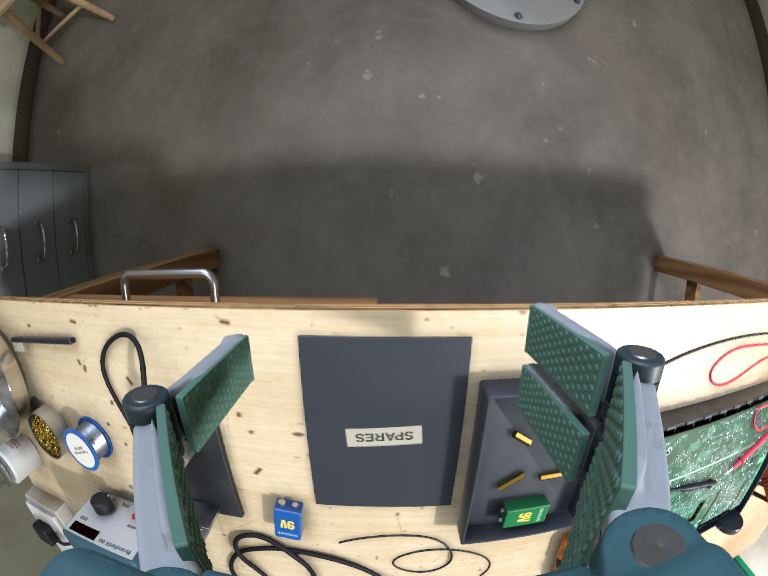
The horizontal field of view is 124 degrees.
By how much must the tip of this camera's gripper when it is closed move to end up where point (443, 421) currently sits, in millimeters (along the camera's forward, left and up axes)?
(90, -44, -65)

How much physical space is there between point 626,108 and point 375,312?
120.6 cm

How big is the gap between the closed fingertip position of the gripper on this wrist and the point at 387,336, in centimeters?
7.8

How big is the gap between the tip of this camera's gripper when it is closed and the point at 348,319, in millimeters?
81

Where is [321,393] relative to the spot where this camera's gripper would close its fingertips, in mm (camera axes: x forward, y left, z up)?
(84, 49, -40)

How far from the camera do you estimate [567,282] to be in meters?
1.014

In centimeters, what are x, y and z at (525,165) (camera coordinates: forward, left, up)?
(94.0, -41.3, 35.8)

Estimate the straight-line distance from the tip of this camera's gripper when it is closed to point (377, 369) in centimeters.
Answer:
8.2

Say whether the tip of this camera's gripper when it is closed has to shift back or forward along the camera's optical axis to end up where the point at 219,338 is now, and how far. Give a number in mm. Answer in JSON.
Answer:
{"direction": "forward", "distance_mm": 79}

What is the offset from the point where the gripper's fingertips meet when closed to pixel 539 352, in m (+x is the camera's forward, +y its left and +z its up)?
(-0.012, -0.074, 0.008)

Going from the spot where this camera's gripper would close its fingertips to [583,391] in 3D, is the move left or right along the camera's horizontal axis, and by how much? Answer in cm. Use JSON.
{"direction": "right", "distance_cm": 7.4}

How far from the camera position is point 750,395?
0.249 m

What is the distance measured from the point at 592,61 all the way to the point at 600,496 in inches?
50.58

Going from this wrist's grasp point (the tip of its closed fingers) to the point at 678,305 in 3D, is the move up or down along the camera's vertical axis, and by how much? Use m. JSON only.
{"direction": "up", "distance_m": 0.023}

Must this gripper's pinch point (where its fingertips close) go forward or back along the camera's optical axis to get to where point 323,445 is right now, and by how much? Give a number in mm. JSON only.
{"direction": "forward", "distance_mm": 95}

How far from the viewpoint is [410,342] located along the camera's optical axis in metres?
0.247

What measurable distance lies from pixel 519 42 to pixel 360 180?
2.195ft

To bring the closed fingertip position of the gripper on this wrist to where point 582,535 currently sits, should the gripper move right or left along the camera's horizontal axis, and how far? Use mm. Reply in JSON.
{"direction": "right", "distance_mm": 52}

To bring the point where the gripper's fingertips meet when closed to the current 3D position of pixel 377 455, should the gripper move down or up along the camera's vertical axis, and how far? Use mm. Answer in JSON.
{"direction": "down", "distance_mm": 98}

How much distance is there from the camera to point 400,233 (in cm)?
98.6
